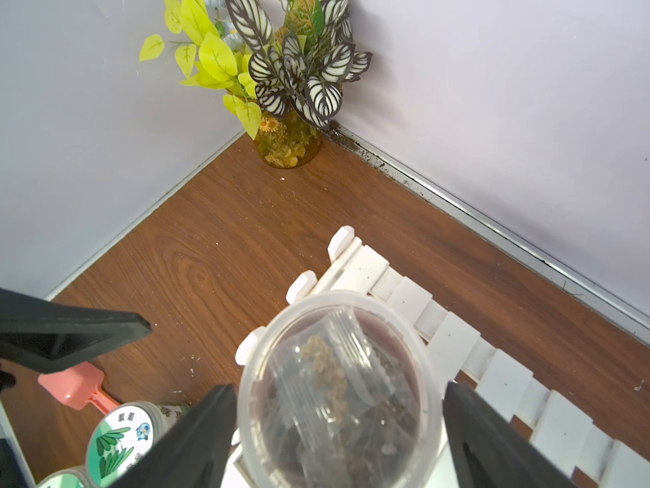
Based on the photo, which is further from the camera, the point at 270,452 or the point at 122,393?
the point at 122,393

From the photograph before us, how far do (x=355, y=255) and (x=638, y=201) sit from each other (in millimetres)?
370

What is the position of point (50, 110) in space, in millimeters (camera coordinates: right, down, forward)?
(-408, -184, 414)

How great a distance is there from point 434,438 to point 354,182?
50.8cm

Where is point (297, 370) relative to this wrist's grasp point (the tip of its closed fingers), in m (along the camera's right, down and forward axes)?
(-0.017, -0.010, 0.001)

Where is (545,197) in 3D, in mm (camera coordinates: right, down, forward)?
(321, -64, 392)

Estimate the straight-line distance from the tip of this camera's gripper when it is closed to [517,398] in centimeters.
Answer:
10.9

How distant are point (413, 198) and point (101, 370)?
23.84 inches

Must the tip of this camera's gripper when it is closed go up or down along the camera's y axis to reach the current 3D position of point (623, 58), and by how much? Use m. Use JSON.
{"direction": "up", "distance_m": 0.210}

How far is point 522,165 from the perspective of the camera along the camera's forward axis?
1.261 feet

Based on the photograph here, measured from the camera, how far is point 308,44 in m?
0.359

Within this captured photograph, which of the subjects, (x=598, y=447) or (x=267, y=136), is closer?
(x=598, y=447)

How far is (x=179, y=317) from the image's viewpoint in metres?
0.472

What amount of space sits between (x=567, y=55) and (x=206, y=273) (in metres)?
0.563

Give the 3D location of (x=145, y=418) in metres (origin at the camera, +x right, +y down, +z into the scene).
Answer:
(-0.217, 0.196, 0.333)

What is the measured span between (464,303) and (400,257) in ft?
0.400

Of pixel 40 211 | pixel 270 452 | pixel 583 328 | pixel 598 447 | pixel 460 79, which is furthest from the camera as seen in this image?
pixel 40 211

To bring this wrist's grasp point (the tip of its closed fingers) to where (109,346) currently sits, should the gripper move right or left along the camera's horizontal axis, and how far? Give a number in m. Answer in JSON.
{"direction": "left", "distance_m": 0.130}

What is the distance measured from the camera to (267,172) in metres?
0.597

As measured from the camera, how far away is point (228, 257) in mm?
513

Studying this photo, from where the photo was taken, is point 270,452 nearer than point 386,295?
Yes

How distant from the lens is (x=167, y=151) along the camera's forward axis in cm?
56.8

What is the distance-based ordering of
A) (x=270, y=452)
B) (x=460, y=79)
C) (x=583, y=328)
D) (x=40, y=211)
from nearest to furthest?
(x=270, y=452)
(x=460, y=79)
(x=583, y=328)
(x=40, y=211)

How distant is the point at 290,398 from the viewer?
92 millimetres

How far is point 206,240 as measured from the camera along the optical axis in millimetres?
534

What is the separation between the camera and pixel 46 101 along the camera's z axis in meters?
0.407

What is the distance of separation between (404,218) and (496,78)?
0.791 ft
